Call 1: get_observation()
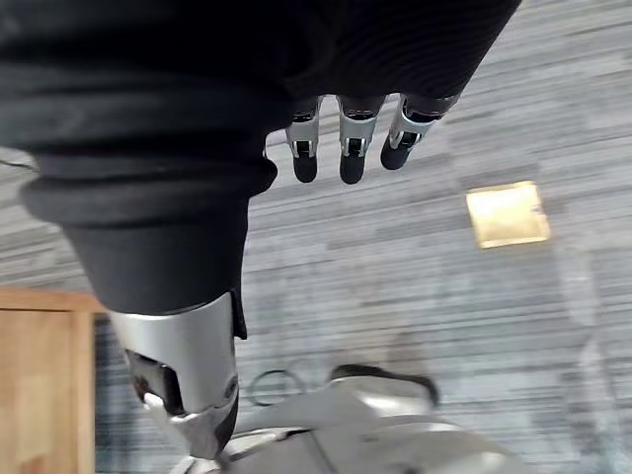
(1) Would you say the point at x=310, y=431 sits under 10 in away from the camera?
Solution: Yes
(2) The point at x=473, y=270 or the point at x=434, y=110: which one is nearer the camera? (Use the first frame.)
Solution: The point at x=434, y=110
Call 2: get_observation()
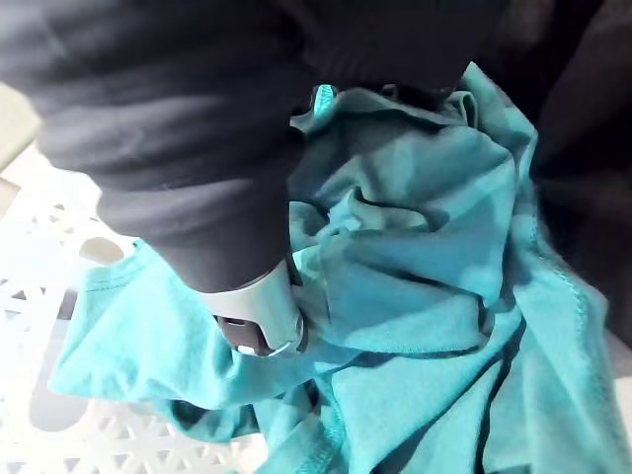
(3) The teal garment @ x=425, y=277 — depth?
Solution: 4.2 in
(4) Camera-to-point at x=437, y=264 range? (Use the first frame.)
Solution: 21.1 in
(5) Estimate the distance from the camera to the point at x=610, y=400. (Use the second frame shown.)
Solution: 3.7 in
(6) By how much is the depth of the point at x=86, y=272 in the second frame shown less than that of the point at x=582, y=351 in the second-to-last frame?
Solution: 12.4 in
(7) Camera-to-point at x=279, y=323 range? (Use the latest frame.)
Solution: 3.4 in
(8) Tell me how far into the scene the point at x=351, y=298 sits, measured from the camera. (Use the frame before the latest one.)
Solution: 22.1 in
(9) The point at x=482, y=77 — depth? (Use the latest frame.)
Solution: 5.2 in
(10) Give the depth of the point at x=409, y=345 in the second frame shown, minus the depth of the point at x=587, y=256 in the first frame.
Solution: -14.9 in
